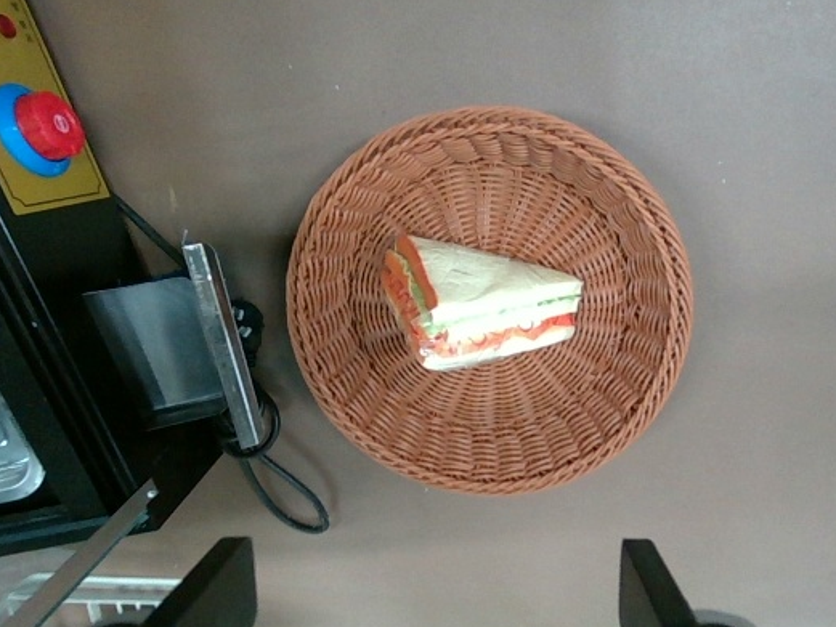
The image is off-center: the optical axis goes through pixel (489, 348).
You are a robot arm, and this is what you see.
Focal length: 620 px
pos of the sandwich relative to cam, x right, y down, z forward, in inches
[-0.1, -1.1, 15.3]
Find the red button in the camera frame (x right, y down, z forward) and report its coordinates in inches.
[-11.2, -5.5, 15.1]
